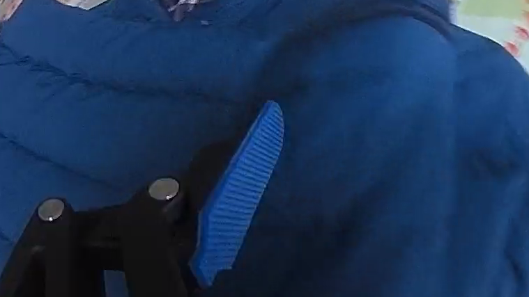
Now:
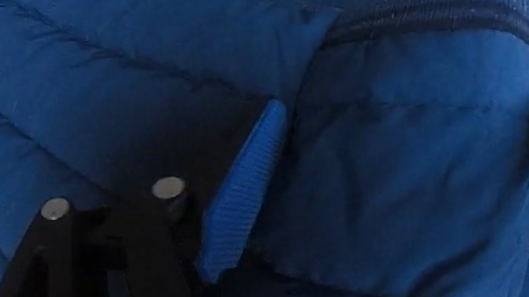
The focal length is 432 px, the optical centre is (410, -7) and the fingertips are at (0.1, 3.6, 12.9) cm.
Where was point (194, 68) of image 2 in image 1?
[178, 89]
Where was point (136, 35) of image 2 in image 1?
[131, 71]
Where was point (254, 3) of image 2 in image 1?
[221, 31]
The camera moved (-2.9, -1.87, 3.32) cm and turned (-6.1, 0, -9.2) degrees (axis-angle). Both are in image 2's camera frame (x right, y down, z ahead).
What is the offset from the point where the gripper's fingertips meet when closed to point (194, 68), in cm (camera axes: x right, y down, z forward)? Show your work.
Match in image 1: (178, 89)
Lens distortion: large, but it mostly cancels out here
Without the rotation = (178, 89) rotated by (6.1, 0, 9.2) degrees = (172, 4)
Disparity in y = 4 - 68 = -64 px
Pixels from centre = 4 - (-7) = 11 px
Depth = (focal length · move down - pixels from centre · move ahead) / disparity = (432 · (-1.87) - 11 · 3.32) / (-64) = (-807.84 - 36.52) / (-64) = -844.36 / (-64) = 13.2 cm
Right of the camera ≈ -7.4 cm
Down from the camera ≈ 2.6 cm
From the fingertips = (right, down, depth) - fingertips = (-7.4, 2.6, 13.2) - (0.1, 3.6, 12.9) = (-7.5, -1.0, 0.3) cm
Between the fingers? no
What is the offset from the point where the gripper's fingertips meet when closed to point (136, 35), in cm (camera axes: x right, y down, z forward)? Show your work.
Match in image 1: (131, 71)
Lens distortion: large, but it mostly cancels out here
Without the rotation = (131, 71) rotated by (6.1, 0, 9.2) degrees = (128, -21)
Disparity in y = -21 - 35 = -56 px
Pixels from centre = -21 - (-7) = -14 px
Depth = (focal length · move down - pixels from centre · move ahead) / disparity = (432 · (-1.87) - (-14) · 3.32) / (-56) = (-807.84 - (-46.48)) / (-56) = -761.36 / (-56) = 13.6 cm
Right of the camera ≈ -10.1 cm
Down from the camera ≈ 1.6 cm
From the fingertips = (right, down, depth) - fingertips = (-10.1, 1.6, 13.6) - (0.1, 3.6, 12.9) = (-10.2, -2.0, 0.7) cm
Between the fingers? no
